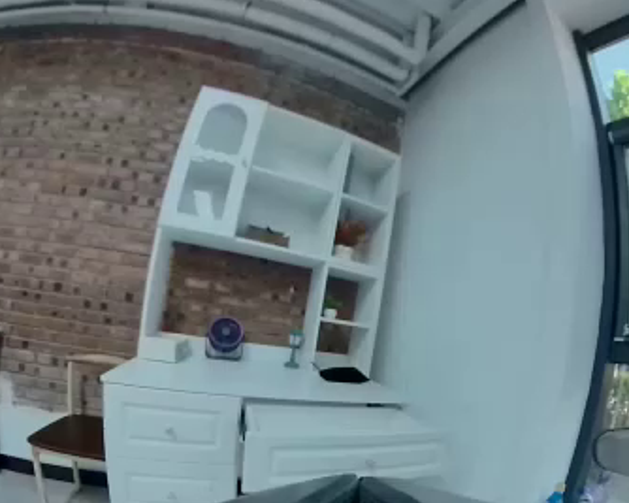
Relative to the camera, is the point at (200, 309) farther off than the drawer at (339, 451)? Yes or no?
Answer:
yes
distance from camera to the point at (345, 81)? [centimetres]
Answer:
190.5 cm
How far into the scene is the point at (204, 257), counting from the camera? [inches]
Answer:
56.0 in
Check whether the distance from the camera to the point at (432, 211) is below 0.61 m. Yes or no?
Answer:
no
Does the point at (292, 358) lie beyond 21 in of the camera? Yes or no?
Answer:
yes
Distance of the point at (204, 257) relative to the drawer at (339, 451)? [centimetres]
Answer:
114.7 cm
